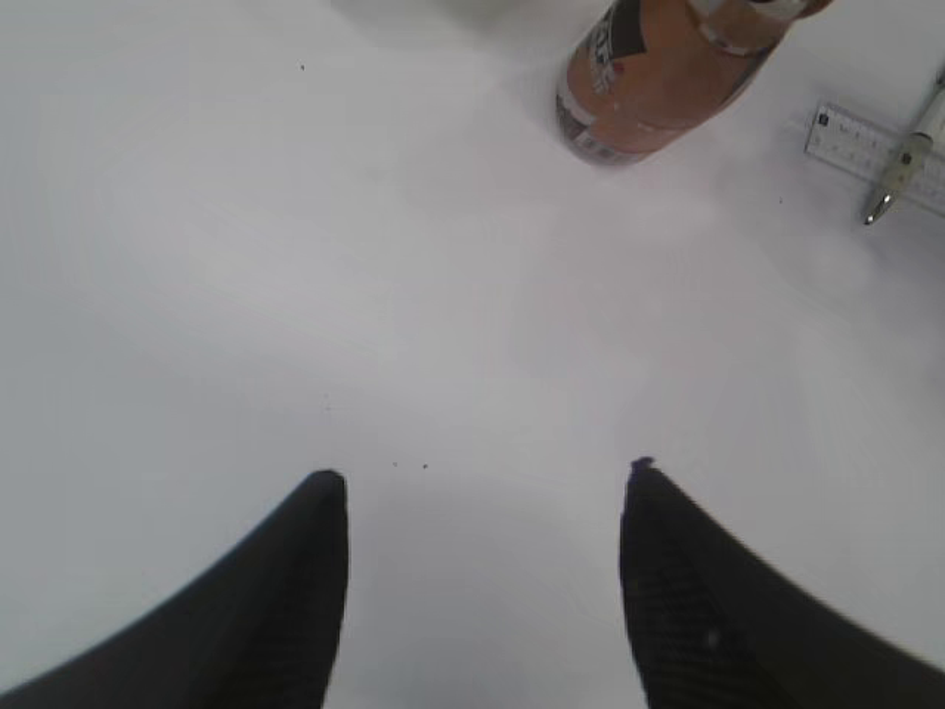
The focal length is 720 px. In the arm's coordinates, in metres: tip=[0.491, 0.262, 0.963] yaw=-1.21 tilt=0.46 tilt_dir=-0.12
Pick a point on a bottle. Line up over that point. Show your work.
Bottle: at (660, 65)
Where the gripper would land: (378, 421)
Gap right in the picture ≈ 0.085 m
Gap up in the picture ≈ 0.125 m
Picture right, in the arm's axes = (cos(yaw), sin(yaw)) = (cos(-1.21), sin(-1.21)) = (0.353, -0.936)
Picture up, in the arm's axes = (-sin(yaw), cos(yaw)) = (0.936, 0.353)
Move = gap right × picture right + gap up × picture up = 0.085 × (0.353, -0.936) + 0.125 × (0.936, 0.353) = (0.147, -0.035) m
Target = tip + move = (0.491, 0.262) + (0.147, -0.035) = (0.638, 0.227) m
Length of the move = √(0.147² + (-0.035)²) = 0.151 m
Lined up already (within 0.02 m)? 0.151 ≥ 0.02, so no
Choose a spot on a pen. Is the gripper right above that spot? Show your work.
Pen: at (917, 146)
Where the gripper would land: (378, 421)
Gap right in the picture ≈ 0.264 m
Gap up in the picture ≈ 0.133 m
Picture right, in the arm's axes = (cos(yaw), sin(yaw)) = (cos(-1.21), sin(-1.21)) = (0.353, -0.936)
Picture up, in the arm's axes = (-sin(yaw), cos(yaw)) = (0.936, 0.353)
Move = gap right × picture right + gap up × picture up = 0.264 × (0.353, -0.936) + 0.133 × (0.936, 0.353) = (0.218, -0.200) m
Target = tip + move = (0.491, 0.262) + (0.218, -0.200) = (0.709, 0.062) m
Length of the move = √(0.218² + (-0.200)²) = 0.296 m
Lined up (within 0.02 m)? 0.296 ≥ 0.02, so no
